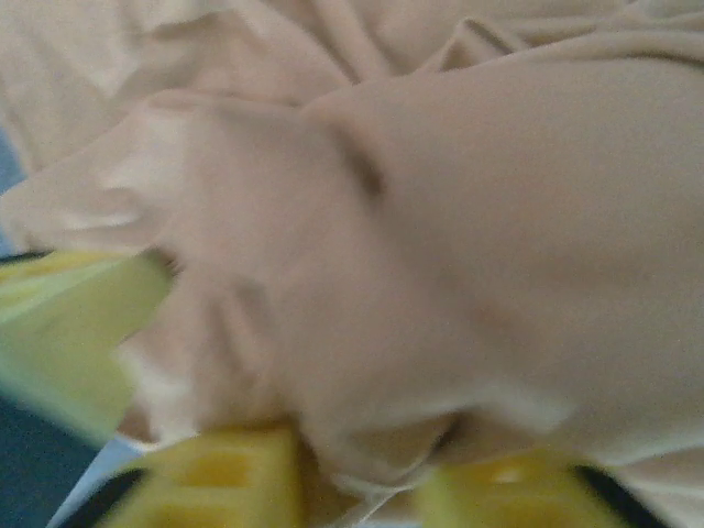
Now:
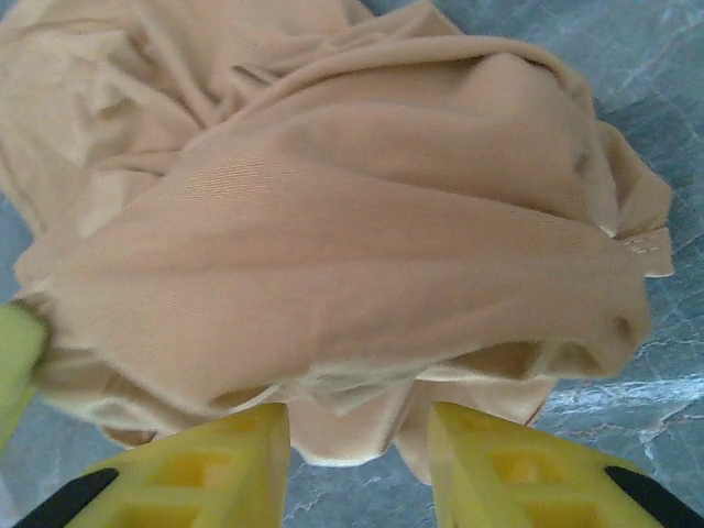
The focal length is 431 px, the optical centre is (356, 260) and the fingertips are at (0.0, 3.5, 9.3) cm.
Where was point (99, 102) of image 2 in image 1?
[170, 15]
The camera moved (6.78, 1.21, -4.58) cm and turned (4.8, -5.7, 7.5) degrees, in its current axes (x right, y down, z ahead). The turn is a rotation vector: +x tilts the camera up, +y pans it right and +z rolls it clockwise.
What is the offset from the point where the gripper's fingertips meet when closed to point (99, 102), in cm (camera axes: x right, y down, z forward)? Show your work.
Same point in image 1: (170, 15)
Lens distortion: small
Corrected for the turn = (170, 15) rotated by (-4.8, 5.7, -7.5) degrees = (200, 90)
Disparity in x = 200 - 99 = 101 px
Pixels from centre = 200 - 356 = -156 px
Depth = (focal length * move right - pixels from centre * move ahead) / disparity = (431 * 6.78 - (-156) * (-4.58)) / 101 = (2922.18 - 714.48) / 101 = 2207.7 / 101 = 21.9 cm
Right of the camera ~ -13.2 cm
Down from the camera ~ -8.1 cm
From the fingertips = (right, down, depth) - fingertips = (-13.2, -8.1, 21.9) - (0.0, 3.5, 9.3) = (-13.2, -11.6, 12.6) cm
Between the fingers? no
